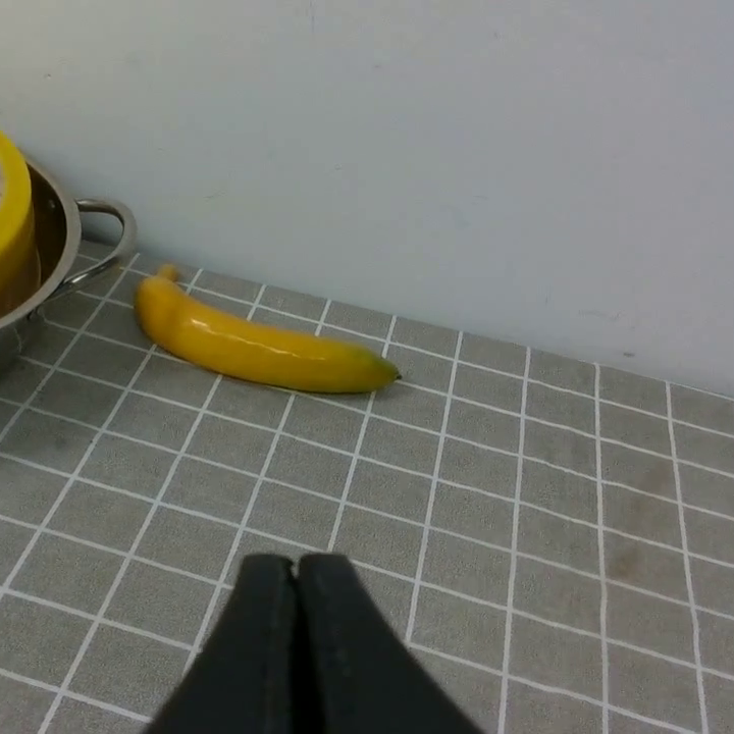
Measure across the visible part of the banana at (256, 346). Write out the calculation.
Actual span ≈ 16.1 cm
Opposite edges: (135, 295), (365, 392)
Apparent span = √((365 - 135)² + (392 - 295)²) = 250 px
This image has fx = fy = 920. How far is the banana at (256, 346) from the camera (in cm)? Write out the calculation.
Depth = focal length · actual span / apparent span = 920 · 16.1 / 250 = 59.2 cm
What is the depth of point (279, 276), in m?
0.680
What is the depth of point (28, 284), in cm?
53.3
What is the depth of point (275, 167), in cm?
62.2
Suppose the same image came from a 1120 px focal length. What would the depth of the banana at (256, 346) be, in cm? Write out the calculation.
Depth = focal length · actual span / apparent span = 1120 · 16.1 / 250 = 72.1 cm
